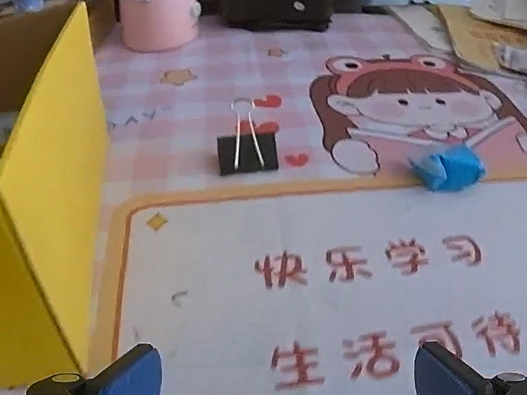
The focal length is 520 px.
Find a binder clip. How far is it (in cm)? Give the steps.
Pixel: (239, 158)
Edge pixels: (217, 139), (272, 132)
Size in the image = √((272 − 217)² + (139 − 132)²) = 55 px
Physical size ≈ 3.8 cm
Depth = focal length × physical size ÷ size in the image = 520 × 3.8 ÷ 55 = 35.9 cm
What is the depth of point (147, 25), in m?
0.486
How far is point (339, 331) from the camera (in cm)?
25.4
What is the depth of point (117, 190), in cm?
33.3
